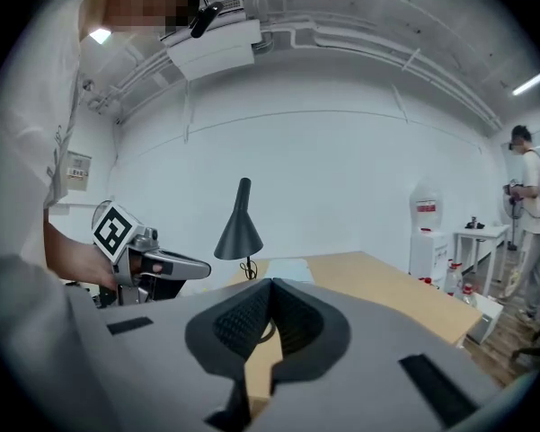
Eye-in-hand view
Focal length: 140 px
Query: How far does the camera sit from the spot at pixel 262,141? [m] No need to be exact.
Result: 1.17 metres or so.
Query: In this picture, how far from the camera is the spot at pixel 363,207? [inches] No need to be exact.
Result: The camera is 41 inches from the spot at pixel 363,207.
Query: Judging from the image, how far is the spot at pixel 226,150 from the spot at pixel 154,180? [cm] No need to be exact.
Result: Around 101 centimetres.
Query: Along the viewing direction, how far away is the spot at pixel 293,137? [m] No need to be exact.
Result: Close to 1.13 metres.
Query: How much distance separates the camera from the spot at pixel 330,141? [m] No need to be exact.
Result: It's 1.08 metres away.
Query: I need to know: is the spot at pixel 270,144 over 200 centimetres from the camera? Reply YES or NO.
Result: NO
